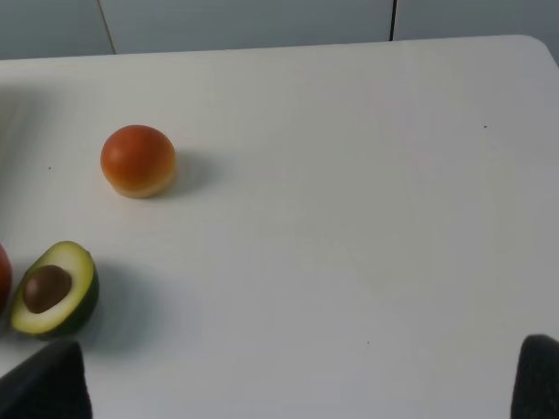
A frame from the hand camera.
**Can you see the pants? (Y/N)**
N.

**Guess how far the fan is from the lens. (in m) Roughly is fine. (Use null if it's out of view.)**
null

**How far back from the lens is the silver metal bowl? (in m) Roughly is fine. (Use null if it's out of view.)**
null

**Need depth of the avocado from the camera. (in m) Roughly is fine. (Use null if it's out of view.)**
0.39

